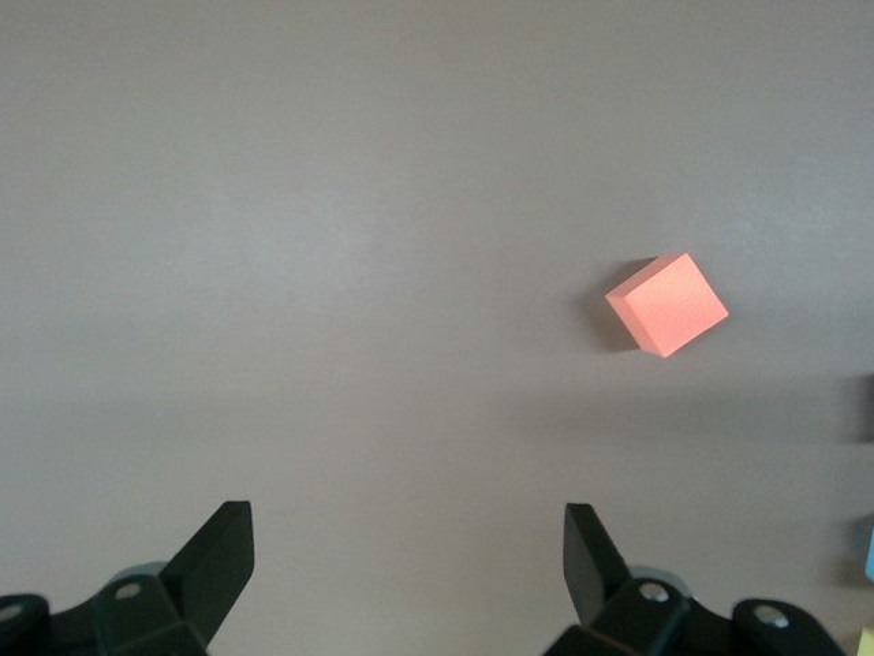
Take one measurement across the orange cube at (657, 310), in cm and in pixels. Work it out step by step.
Real span ~ 7.2 cm
Opposite edges: (629, 330), (703, 279)
Span in pixels = sqrt((703 - 629)**2 + (330 - 279)**2) = 90 px
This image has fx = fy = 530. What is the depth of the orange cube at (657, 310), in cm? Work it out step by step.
Depth = focal length * real span / span in pixels = 530 * 7.2 / 90 = 42.4 cm
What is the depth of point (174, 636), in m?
0.084
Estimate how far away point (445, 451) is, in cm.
51.0
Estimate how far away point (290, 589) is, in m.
0.537
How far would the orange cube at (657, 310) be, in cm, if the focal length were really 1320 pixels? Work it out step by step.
Depth = focal length * real span / span in pixels = 1320 * 7.2 / 90 = 105.6 cm
